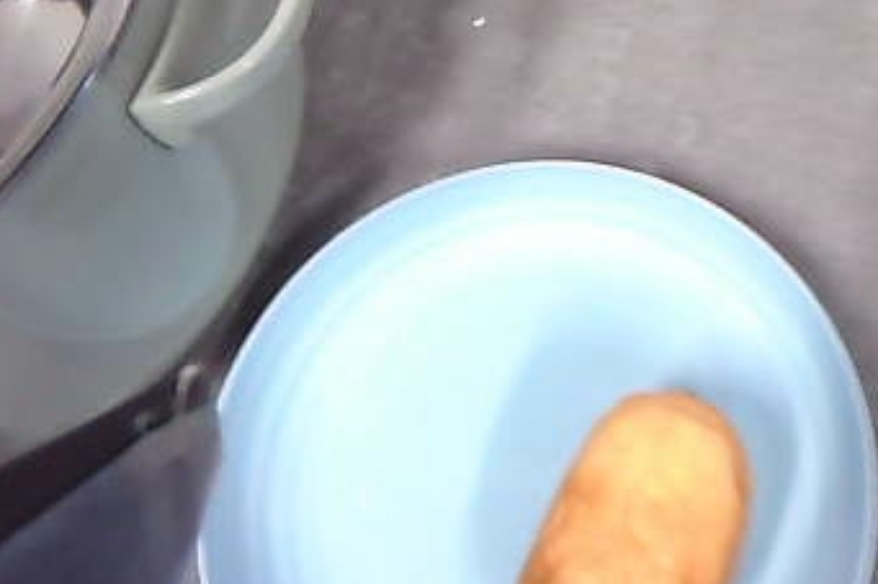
Q1. Gripper needs to go left or right to reach the plate at (413, 335)?
A) left B) right
A1. A

Q2. Tell me how much farther the gripper must advance to line up with the plate at (413, 335).
A) 0.408 m B) 0.220 m C) 0.758 m D) 1.407 m
A2. B

